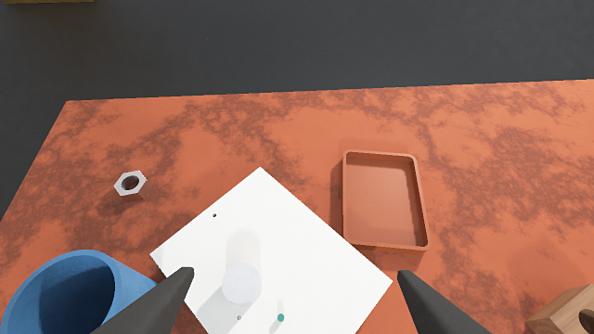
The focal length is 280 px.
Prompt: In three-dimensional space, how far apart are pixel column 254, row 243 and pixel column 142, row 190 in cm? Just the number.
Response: 19.4

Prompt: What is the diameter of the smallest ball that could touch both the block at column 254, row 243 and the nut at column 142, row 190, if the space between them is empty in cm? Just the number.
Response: 10.4

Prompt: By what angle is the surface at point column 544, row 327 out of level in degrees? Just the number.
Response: 90

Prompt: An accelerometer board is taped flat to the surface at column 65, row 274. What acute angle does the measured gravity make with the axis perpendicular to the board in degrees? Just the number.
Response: 90

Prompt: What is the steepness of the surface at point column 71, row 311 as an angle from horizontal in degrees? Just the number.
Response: 90

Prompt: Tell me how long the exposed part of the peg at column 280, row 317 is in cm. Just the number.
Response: 0.7

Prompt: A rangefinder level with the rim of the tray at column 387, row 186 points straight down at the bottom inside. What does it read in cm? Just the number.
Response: 1.4

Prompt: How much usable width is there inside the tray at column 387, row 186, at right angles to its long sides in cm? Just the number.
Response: 10.3

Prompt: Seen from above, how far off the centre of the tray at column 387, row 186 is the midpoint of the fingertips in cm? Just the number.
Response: 20.2

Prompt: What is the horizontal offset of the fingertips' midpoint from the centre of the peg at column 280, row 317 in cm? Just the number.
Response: 1.2

